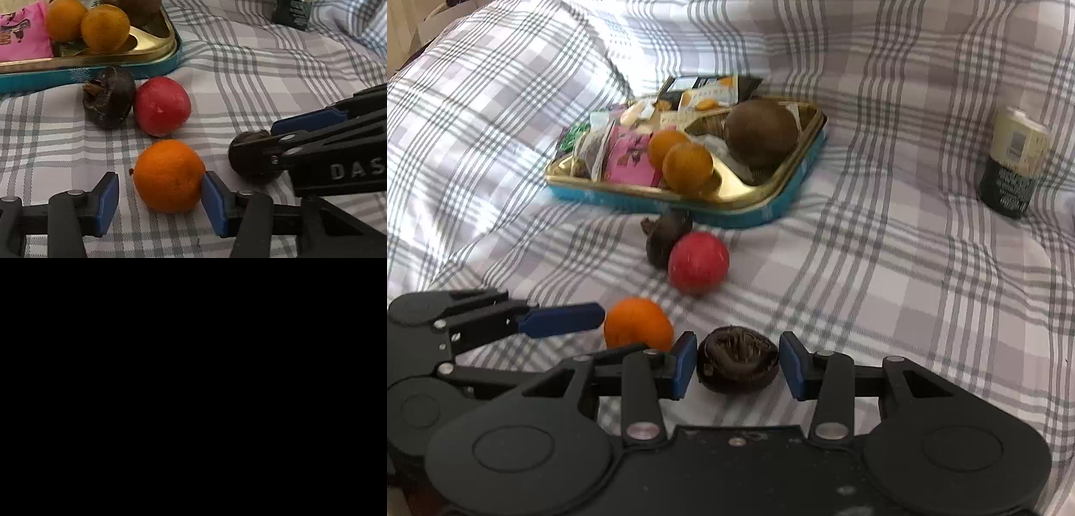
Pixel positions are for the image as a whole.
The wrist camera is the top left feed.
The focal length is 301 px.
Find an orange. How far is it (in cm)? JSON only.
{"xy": [169, 175], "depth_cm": 15.3}
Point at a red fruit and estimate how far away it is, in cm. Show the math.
Location: (162, 107)
Edge pixels: (136, 123), (185, 89)
Span in the image = √((185 − 136)² + (123 − 89)²) = 60 px
True span ≈ 4.2 cm
Distance from the camera = focal length × true span / span in the image = 301 × 4.2 / 60 = 21.1 cm
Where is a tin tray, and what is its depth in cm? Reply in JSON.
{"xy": [26, 84], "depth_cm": 22.6}
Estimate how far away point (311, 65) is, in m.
0.306
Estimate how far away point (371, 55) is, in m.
0.350
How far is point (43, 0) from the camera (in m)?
0.262
